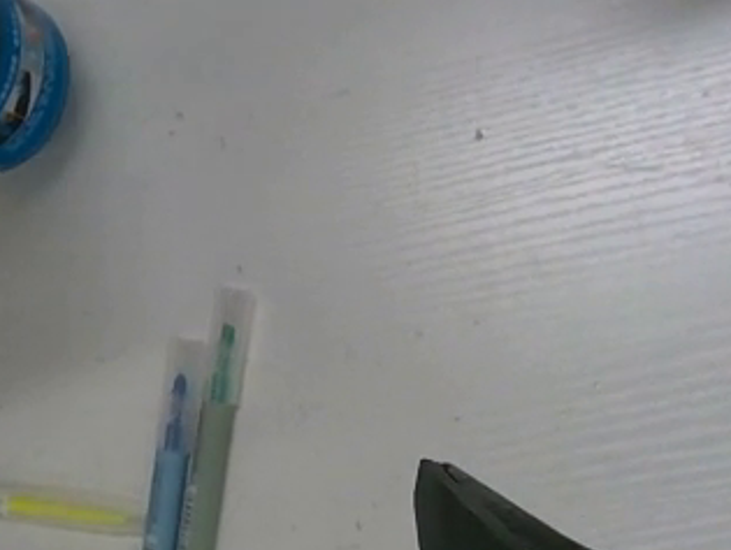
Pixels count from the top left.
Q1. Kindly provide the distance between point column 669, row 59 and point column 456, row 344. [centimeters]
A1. About 10.3 centimeters apart.

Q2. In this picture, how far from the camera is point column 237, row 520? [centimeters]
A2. Its depth is about 29.7 centimeters.

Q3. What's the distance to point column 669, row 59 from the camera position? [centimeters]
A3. It's 29.1 centimeters away.

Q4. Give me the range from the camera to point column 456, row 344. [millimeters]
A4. Roughly 292 millimeters from the viewpoint.

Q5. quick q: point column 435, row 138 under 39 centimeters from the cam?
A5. Yes

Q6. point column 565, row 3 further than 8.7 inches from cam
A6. Yes

